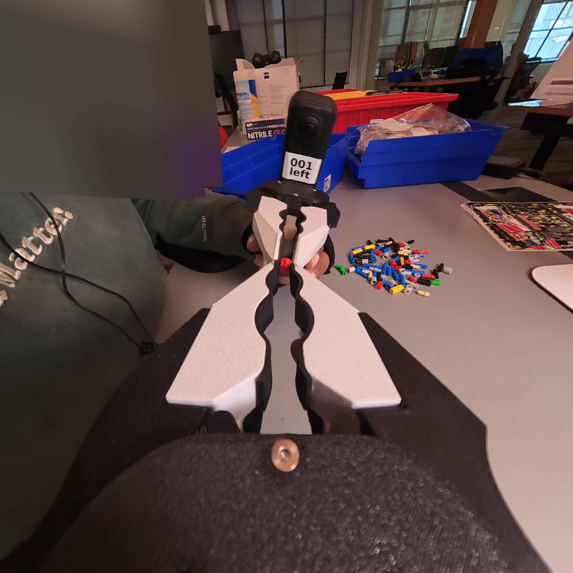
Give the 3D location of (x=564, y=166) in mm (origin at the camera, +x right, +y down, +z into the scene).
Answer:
(2568, -1105, 2223)

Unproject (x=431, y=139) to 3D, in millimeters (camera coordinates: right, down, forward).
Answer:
(296, -302, 493)

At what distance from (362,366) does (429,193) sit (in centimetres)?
58.3

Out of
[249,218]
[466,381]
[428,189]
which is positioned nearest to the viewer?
[466,381]

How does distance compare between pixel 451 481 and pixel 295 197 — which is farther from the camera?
pixel 295 197

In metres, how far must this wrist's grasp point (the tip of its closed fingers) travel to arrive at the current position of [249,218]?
0.184

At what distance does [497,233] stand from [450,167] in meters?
0.243

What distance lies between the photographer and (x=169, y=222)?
35.7cm

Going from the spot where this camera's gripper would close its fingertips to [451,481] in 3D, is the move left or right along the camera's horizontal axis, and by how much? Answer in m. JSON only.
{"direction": "right", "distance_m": 0.033}

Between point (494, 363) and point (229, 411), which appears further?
point (494, 363)

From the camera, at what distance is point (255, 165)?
23.46 inches

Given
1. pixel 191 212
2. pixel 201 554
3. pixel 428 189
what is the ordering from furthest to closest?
pixel 428 189, pixel 191 212, pixel 201 554

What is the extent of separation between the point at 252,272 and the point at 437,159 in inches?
19.24

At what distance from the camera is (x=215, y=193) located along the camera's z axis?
35.0cm

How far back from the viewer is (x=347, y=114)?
690 mm

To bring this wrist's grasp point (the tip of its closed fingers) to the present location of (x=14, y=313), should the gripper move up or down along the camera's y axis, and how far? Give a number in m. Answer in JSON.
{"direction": "down", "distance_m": 0.031}

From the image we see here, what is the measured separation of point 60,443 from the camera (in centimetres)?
15.3

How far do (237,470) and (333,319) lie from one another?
2.24 inches

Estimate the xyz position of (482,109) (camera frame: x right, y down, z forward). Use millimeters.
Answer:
(2371, -2143, 2914)

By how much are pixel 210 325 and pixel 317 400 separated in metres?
0.045

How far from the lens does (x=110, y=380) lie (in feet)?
0.650

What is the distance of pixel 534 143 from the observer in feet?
10.187

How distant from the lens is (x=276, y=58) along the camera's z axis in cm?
119.1

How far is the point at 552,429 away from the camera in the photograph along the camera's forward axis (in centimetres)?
17.6

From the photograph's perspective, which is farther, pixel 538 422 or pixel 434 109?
pixel 434 109

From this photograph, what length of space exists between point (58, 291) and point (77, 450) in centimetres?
11.0

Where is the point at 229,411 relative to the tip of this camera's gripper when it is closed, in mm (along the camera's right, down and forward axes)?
(-15, 48, -87)
